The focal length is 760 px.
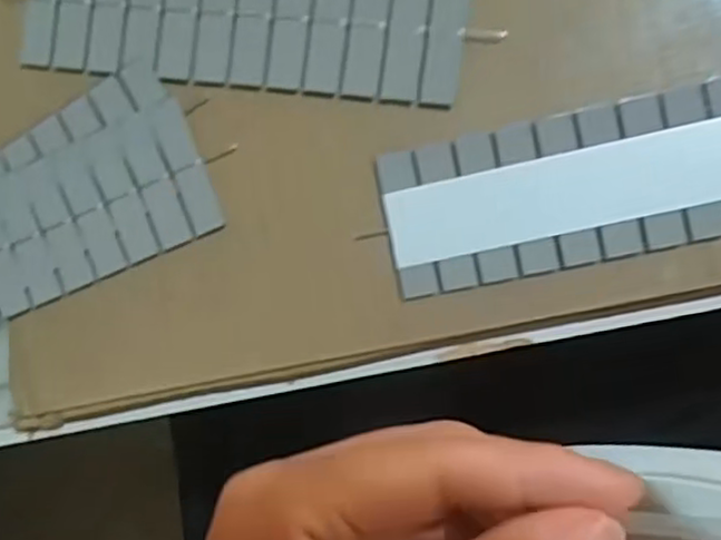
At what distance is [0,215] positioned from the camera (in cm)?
22.3

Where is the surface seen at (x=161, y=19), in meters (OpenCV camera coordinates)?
(-0.057, -0.072, 0.218)

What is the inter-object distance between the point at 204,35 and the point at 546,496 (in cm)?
15.2

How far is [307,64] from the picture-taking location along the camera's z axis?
21.2 centimetres

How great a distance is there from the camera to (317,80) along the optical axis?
21.1cm

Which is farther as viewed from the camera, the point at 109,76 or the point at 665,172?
the point at 109,76

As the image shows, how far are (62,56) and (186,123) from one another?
44 millimetres

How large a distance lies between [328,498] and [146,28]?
5.65 inches

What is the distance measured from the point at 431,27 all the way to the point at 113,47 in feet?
0.301

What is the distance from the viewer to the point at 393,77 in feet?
0.684

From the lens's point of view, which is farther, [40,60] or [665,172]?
[40,60]

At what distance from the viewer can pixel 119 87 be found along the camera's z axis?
0.219 meters

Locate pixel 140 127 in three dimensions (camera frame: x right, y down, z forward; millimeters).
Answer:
(-63, -41, 218)

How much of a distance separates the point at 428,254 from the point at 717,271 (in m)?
0.074

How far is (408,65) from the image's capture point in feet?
0.683

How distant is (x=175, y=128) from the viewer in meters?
0.216

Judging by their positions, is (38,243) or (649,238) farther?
(38,243)

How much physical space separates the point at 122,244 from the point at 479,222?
0.333ft

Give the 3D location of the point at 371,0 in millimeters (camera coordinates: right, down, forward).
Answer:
(3, -73, 210)

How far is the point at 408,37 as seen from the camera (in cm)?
20.8

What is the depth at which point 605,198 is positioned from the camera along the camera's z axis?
20.1 cm
